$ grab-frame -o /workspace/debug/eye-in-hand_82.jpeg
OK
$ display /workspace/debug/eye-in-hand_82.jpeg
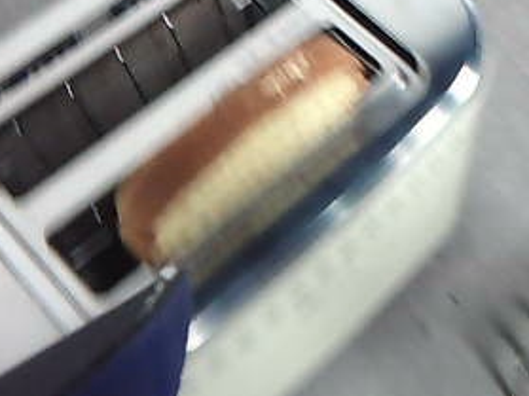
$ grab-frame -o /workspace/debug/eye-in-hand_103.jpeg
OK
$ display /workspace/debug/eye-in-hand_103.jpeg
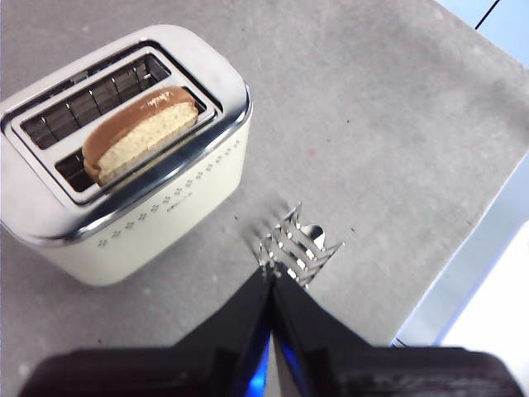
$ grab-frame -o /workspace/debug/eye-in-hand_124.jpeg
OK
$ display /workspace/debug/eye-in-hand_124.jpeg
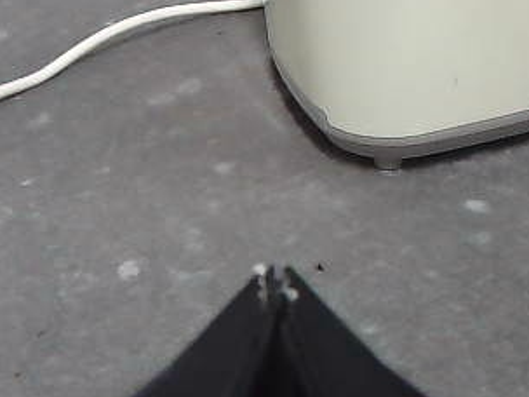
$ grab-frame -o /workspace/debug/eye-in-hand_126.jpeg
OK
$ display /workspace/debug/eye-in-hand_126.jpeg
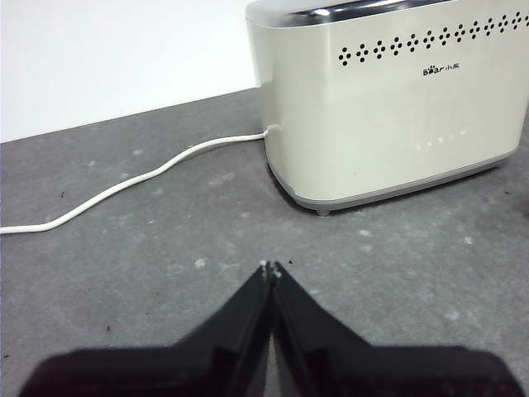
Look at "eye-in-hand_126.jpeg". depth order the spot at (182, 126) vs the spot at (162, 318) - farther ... the spot at (182, 126)
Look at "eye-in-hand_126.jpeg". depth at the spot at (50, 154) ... 58.1 cm
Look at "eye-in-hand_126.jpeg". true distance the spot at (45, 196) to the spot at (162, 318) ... 28.9 cm
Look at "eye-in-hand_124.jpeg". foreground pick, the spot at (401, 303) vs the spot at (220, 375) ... the spot at (220, 375)
